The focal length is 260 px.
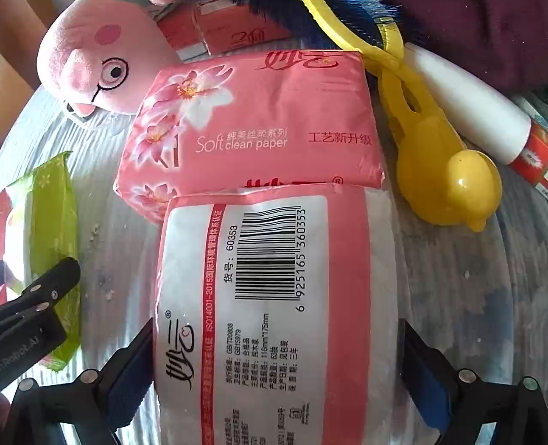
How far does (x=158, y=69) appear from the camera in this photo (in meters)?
0.171

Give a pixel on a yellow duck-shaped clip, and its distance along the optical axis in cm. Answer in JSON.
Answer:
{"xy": [423, 141], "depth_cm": 10.5}

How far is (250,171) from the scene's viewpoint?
0.333 ft

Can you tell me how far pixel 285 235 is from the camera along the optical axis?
87mm

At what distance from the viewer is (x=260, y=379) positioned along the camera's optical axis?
0.072m

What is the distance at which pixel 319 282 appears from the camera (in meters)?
0.080

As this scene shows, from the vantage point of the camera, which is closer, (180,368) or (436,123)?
(180,368)

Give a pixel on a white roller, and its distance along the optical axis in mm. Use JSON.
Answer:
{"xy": [470, 107], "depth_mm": 120}

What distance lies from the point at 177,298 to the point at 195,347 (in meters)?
0.019

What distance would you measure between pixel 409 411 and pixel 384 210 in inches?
4.17

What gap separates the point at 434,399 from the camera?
5.9 centimetres

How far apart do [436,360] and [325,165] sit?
0.084 meters

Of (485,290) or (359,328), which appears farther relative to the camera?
(485,290)

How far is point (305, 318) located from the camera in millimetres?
77

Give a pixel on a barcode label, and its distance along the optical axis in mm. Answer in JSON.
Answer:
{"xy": [268, 258], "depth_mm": 86}

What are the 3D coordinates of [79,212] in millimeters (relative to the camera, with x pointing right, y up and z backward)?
(-156, 12, -168)

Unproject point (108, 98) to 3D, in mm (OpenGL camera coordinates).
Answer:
(-131, 102, -161)

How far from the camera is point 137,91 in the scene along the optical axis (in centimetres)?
17.1

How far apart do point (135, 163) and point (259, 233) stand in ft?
0.246
